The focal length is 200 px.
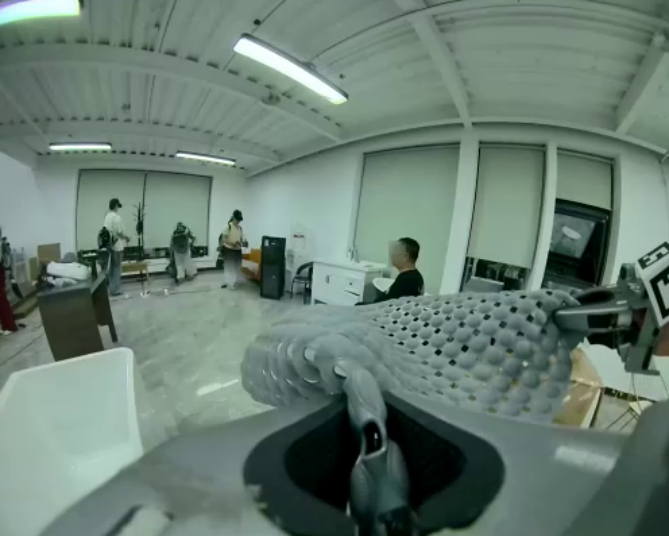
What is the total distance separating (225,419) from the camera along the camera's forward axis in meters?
1.01

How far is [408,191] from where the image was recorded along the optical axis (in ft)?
8.56

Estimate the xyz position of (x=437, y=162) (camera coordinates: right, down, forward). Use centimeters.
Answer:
(129.3, -139.8, 228.9)

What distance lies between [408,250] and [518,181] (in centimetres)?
171.8

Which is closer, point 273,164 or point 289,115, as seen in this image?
point 289,115

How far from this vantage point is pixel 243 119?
2.78 m

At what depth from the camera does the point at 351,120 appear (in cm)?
266.7

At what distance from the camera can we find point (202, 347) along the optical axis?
177.6 centimetres

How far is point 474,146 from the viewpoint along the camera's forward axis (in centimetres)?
186.5

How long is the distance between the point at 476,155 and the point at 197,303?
433.1 cm

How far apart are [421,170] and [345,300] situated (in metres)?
2.03

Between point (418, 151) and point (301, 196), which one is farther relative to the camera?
point (301, 196)

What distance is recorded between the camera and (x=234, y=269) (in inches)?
141.22

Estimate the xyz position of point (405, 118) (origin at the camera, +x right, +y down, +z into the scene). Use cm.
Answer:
(85.7, -197.4, 224.0)

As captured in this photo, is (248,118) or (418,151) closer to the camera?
(418,151)

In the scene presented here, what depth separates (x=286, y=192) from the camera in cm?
434.8

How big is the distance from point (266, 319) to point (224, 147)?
3292 mm

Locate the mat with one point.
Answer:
[452,344]
